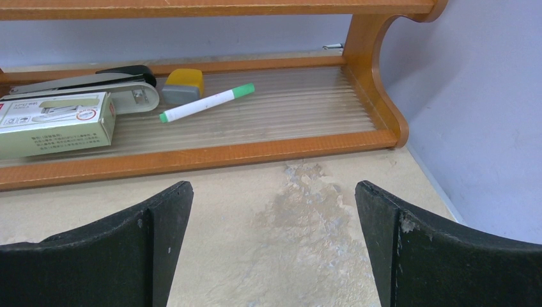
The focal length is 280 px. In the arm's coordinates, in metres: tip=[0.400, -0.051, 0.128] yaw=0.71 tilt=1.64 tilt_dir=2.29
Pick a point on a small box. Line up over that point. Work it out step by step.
Small box: at (54, 125)
Going straight down, the gripper lands at: (269, 269)
Error right in the image ≈ -0.205 m
Error up in the image ≈ 0.105 m
Image right, in the arm's axes = (cos(yaw), sin(yaw)) = (cos(0.71), sin(0.71)) = (0.758, 0.652)
Image up, in the arm's axes = (-sin(yaw), cos(yaw)) = (-0.652, 0.758)
Move = error right * image right + error up * image up = -0.205 * (0.758, 0.652) + 0.105 * (-0.652, 0.758) = (-0.224, -0.054) m
Goal = tip + move = (0.400, -0.051) + (-0.224, -0.054) = (0.176, -0.105) m
Length of the move = sqrt((-0.224)^2 + (-0.054)^2) = 0.230 m
Lined up before moving (within 0.02 m)? 0.230 >= 0.02, so no
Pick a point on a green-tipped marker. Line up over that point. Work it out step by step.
Green-tipped marker: at (205, 102)
Going straight down, the gripper lands at: (269, 269)
Error right in the image ≈ -0.080 m
Error up in the image ≈ 0.183 m
Image right, in the arm's axes = (cos(yaw), sin(yaw)) = (cos(0.71), sin(0.71)) = (0.758, 0.652)
Image up, in the arm's axes = (-sin(yaw), cos(yaw)) = (-0.652, 0.758)
Move = error right * image right + error up * image up = -0.080 * (0.758, 0.652) + 0.183 * (-0.652, 0.758) = (-0.180, 0.087) m
Goal = tip + move = (0.400, -0.051) + (-0.180, 0.087) = (0.220, 0.036) m
Length of the move = sqrt((-0.180)^2 + 0.087^2) = 0.200 m
Lined up before moving (within 0.02 m)? 0.200 >= 0.02, so no
